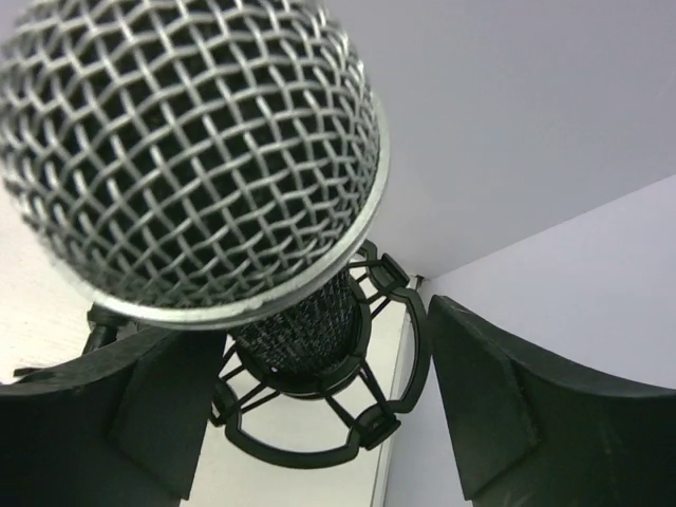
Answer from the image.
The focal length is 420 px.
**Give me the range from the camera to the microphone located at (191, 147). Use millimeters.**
It's about 58 millimeters away.

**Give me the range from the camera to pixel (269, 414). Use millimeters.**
It's about 475 millimeters away.

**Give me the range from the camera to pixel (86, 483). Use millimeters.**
It's about 68 millimeters away.

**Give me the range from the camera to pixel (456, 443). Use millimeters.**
It's about 117 millimeters away.

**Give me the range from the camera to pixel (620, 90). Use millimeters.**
It's about 281 millimeters away.

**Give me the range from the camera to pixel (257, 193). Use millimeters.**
It's about 62 millimeters away.

